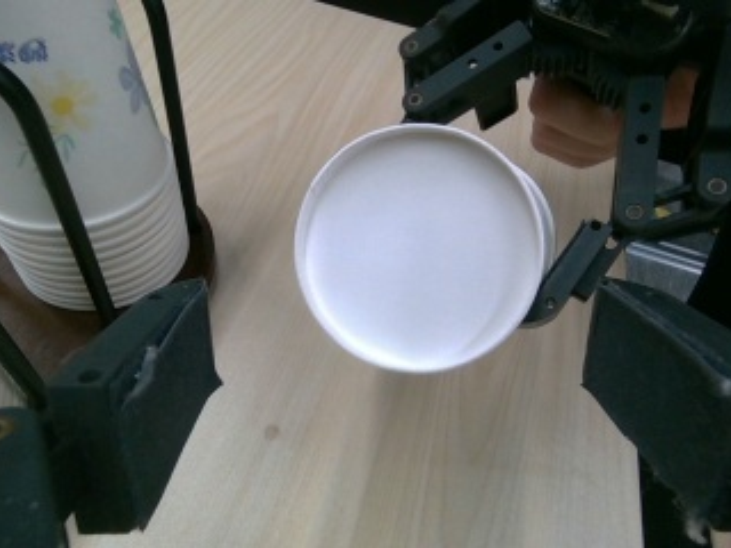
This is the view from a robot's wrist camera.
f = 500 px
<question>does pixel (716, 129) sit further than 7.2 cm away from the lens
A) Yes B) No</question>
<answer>A</answer>
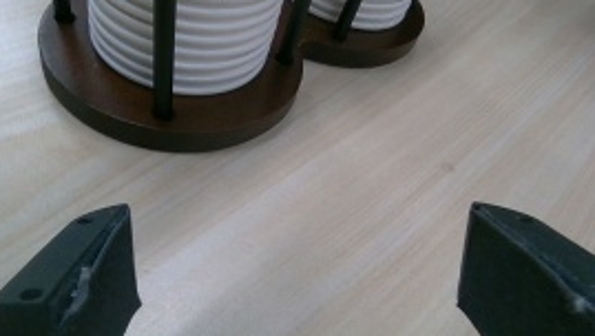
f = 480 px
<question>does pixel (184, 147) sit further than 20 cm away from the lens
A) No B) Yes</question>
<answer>A</answer>
